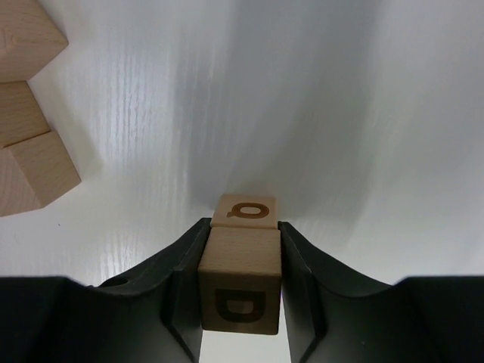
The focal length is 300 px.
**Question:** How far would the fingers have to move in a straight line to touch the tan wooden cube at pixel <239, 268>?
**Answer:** approx. 4.4 centimetres

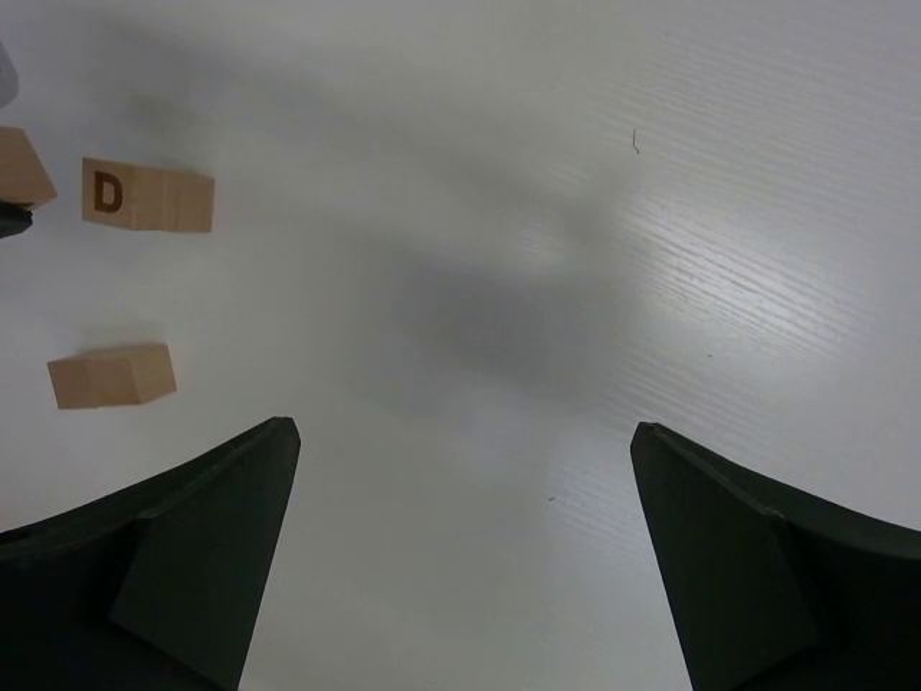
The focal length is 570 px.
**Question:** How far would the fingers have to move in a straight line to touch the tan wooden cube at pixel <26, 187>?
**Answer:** approx. 21.1 centimetres

